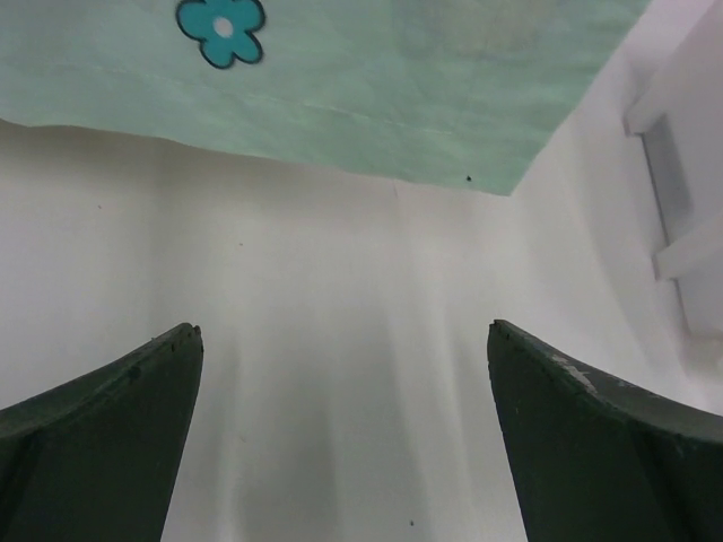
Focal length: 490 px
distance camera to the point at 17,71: 14.8 centimeters
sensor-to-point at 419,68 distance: 13.7 centimeters
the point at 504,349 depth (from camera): 13.5 centimeters
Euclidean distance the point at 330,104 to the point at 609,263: 16.1 centimeters
